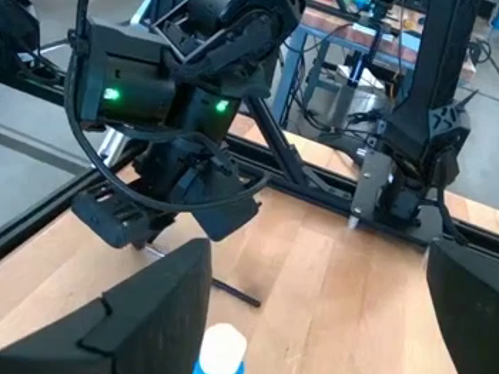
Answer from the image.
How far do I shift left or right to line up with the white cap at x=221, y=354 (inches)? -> 1.9 in left
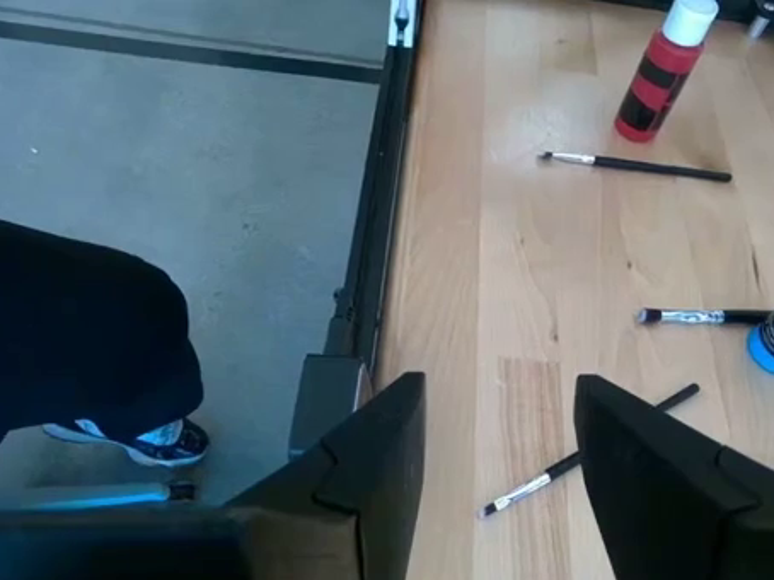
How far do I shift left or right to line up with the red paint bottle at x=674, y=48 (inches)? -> 5.0 in right
